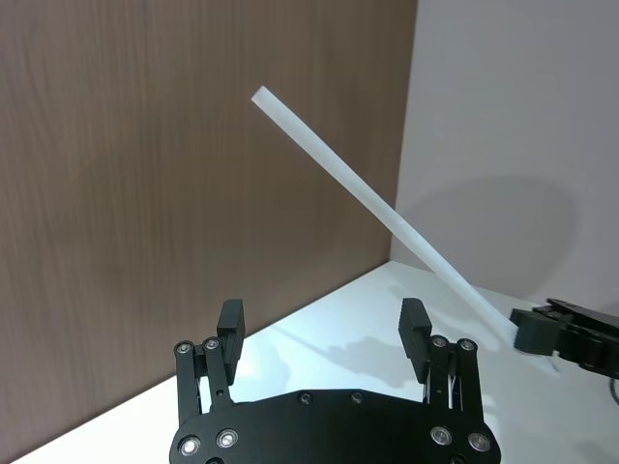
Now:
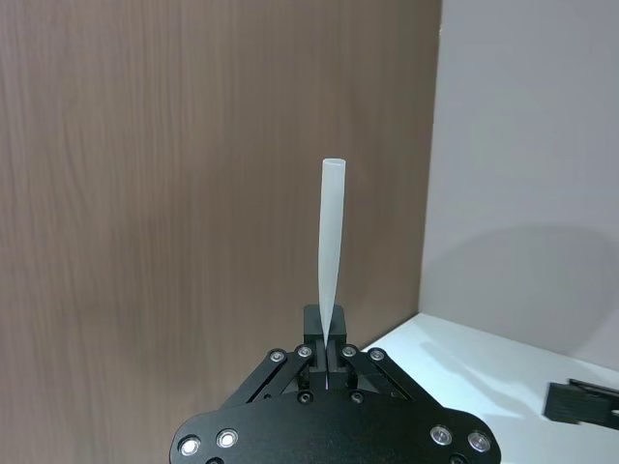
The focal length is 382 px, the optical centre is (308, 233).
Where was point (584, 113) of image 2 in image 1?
[554, 64]
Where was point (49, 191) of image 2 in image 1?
[14, 118]
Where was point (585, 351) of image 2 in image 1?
[538, 294]
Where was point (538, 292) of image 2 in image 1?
[500, 240]
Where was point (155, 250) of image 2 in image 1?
[125, 183]
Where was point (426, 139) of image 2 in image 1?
[402, 89]
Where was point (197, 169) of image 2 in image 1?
[165, 105]
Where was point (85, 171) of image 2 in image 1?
[50, 99]
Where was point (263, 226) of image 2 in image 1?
[234, 166]
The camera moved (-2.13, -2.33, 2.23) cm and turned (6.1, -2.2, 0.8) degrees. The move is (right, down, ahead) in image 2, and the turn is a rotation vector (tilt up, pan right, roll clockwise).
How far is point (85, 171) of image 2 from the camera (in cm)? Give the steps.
Match in image 1: (50, 99)
Lens distortion: small
With the camera's turn undone = (50, 99) rotated by (-6.1, 2.2, -0.8) degrees = (77, 149)
Parallax in y = 149 - 171 = -22 px
Pixels from centre = 149 - 233 = -84 px
Depth = (focal length × move down - pixels from centre × move ahead) / parallax = (382 × (-2.33) - (-84) × 2.23) / (-22) = (-890.06 - (-187.32)) / (-22) = -702.74 / (-22) = 31.9 cm
